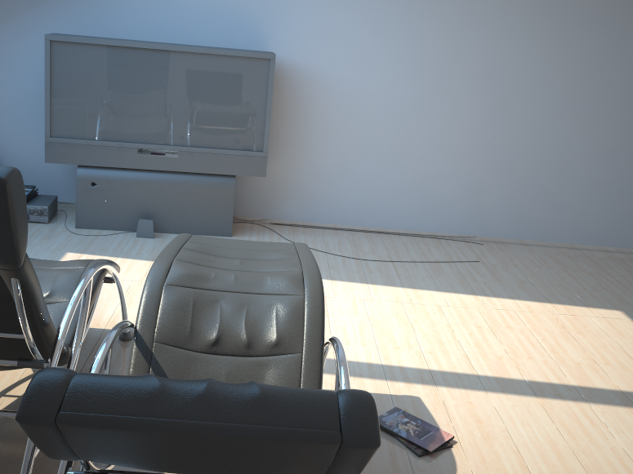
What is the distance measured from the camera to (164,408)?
1.48 meters

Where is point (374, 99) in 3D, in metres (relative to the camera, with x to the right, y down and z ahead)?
(0.48, -1.14, 5.94)

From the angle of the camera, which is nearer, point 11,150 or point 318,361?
point 318,361

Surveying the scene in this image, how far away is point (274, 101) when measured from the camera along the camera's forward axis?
19.4 feet

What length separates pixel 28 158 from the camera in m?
5.95

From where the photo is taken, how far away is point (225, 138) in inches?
219

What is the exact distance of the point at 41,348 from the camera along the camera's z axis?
8.56 feet

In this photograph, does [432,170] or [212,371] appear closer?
[212,371]

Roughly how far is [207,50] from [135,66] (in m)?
0.55

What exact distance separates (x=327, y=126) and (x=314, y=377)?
3634 mm

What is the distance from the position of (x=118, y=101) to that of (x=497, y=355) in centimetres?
326

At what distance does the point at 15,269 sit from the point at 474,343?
111 inches

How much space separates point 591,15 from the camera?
5.83 meters

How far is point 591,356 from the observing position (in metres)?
4.23

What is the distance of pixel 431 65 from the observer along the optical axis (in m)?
5.89

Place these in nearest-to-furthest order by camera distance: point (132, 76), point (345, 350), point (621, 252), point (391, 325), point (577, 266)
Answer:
point (345, 350), point (391, 325), point (132, 76), point (577, 266), point (621, 252)

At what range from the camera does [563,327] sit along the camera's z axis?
15.2ft

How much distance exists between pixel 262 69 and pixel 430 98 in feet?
4.74

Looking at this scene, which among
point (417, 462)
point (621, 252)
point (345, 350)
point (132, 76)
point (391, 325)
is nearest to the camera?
point (417, 462)

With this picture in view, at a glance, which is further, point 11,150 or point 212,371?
point 11,150

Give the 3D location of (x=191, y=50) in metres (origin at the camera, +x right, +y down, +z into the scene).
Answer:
(-0.93, -1.38, 5.32)

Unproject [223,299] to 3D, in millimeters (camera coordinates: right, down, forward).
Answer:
(-366, 247, 2843)

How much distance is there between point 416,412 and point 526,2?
377 cm
